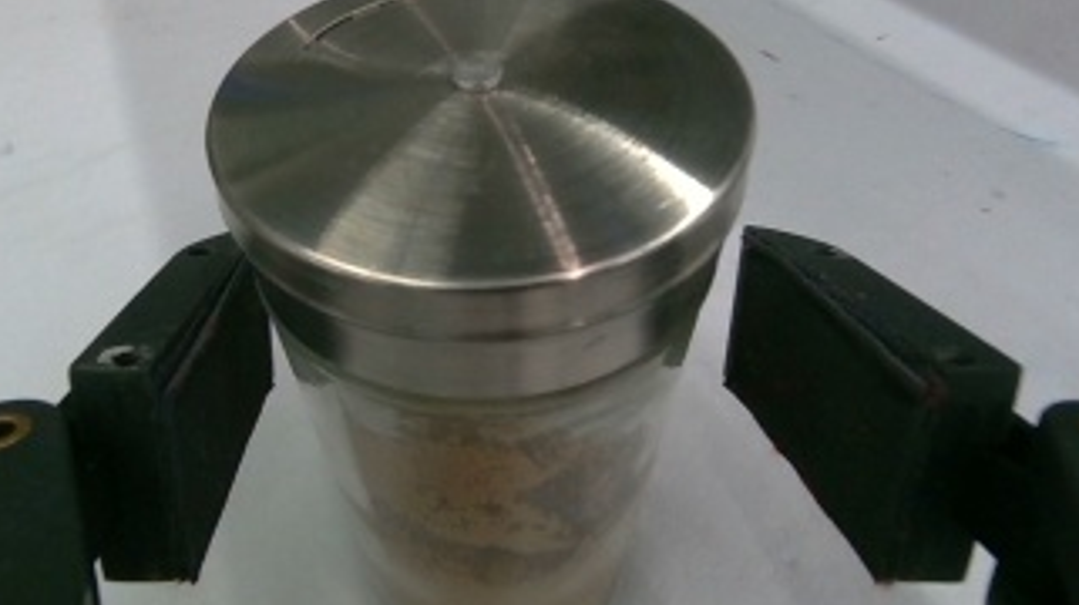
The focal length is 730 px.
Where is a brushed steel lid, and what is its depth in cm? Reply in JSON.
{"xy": [478, 126], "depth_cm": 6.3}
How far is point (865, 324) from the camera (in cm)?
7.4
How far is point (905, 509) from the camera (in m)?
0.068
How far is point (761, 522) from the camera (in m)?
0.135
